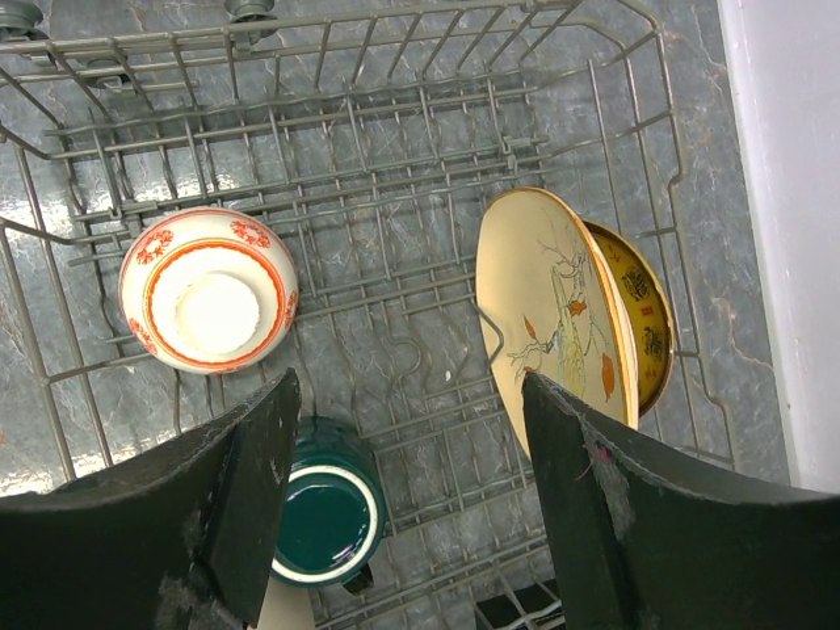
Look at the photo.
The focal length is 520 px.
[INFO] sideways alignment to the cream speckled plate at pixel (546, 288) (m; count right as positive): +0.09
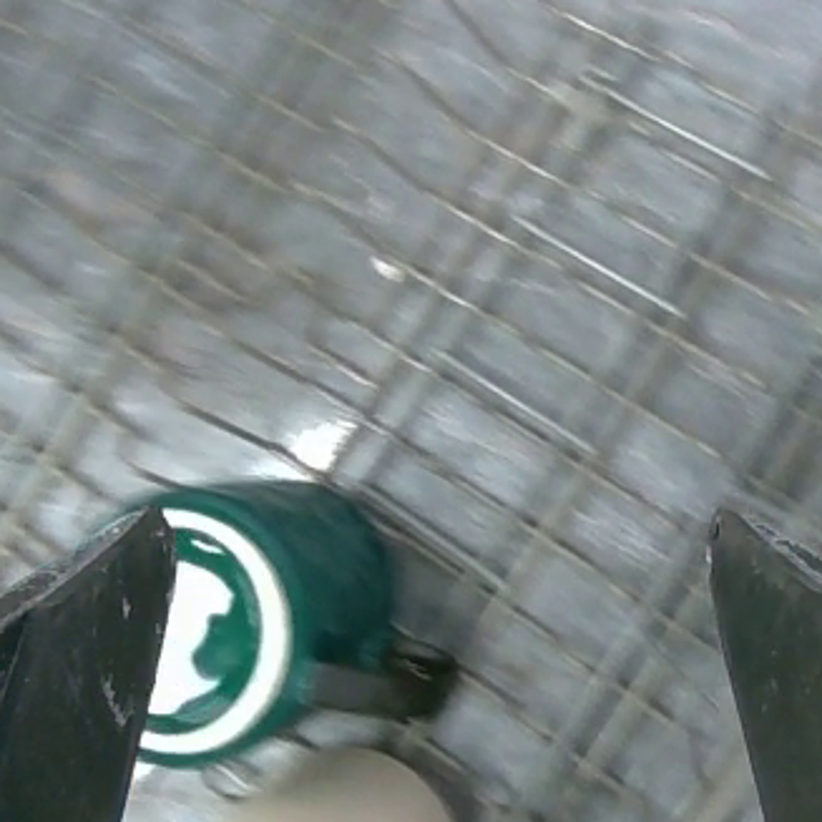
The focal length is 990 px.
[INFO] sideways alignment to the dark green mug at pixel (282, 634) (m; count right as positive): -0.05
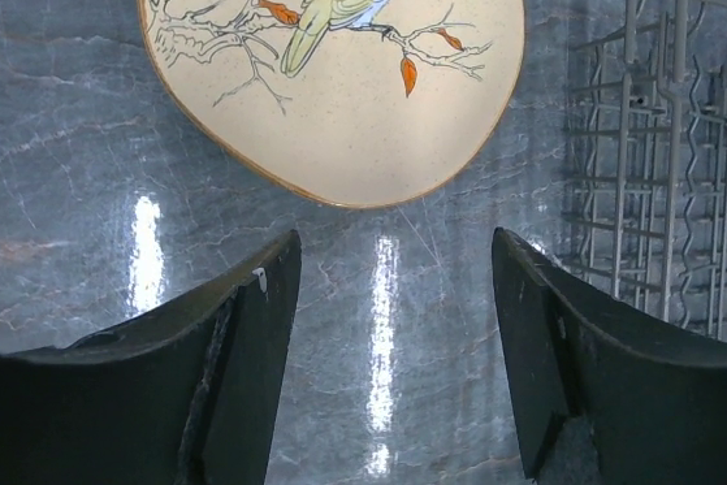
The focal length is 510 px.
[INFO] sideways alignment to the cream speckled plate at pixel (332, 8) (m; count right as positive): -0.04
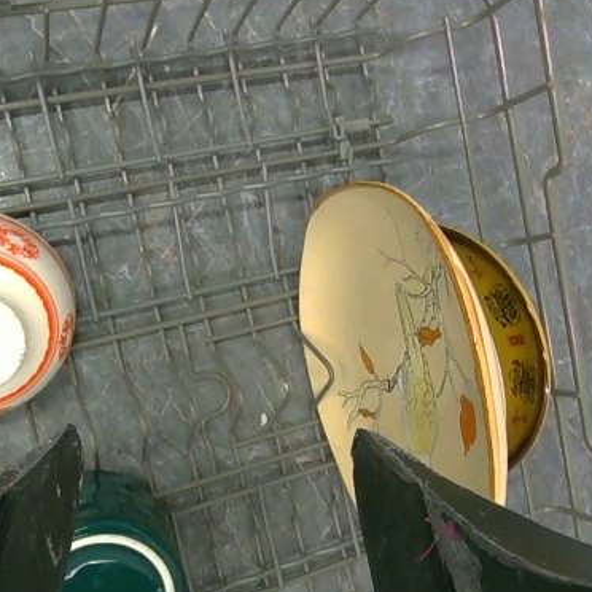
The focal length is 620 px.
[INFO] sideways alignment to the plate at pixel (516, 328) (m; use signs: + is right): +0.15
